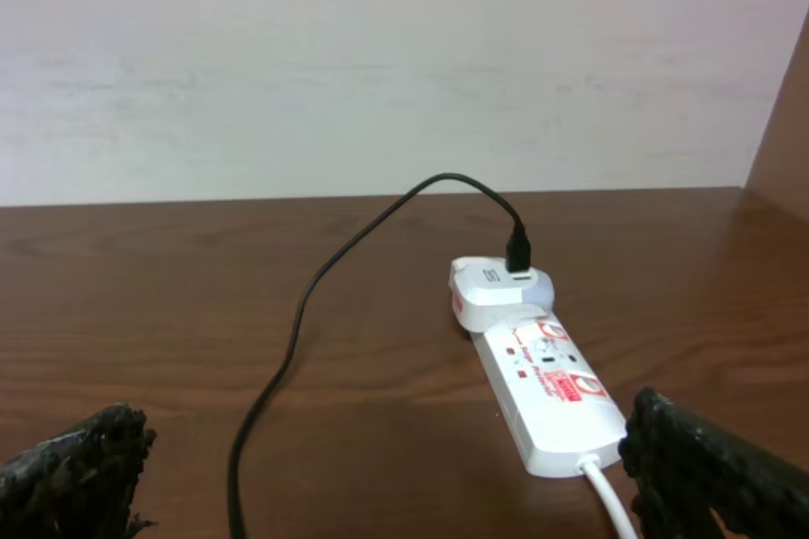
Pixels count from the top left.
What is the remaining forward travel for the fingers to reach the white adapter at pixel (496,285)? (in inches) The white adapter at pixel (496,285): 9.2 inches.
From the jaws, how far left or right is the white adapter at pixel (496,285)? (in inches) Around 3.4 inches right.
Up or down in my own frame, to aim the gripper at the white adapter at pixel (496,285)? Go down.
